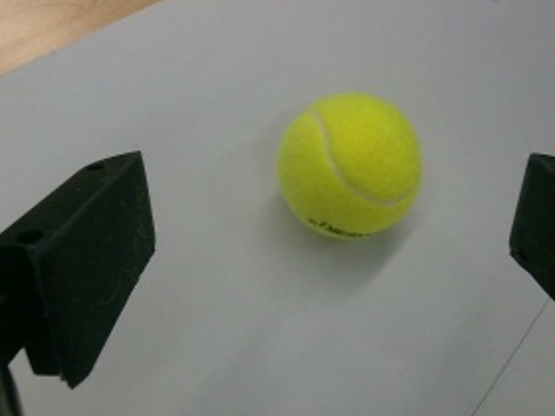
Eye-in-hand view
### Between the surface at (413,60) and the surface at (117,179), which is nearer the lens?
a. the surface at (413,60) b. the surface at (117,179)
b

### In terms of distance to the camera, which is greater: the surface at (66,226) or the surface at (413,230)?
a. the surface at (413,230) b. the surface at (66,226)
a

### Next: depth of the surface at (248,165) minus depth of the surface at (300,165).
a. 2.9 cm b. 5.6 cm
b

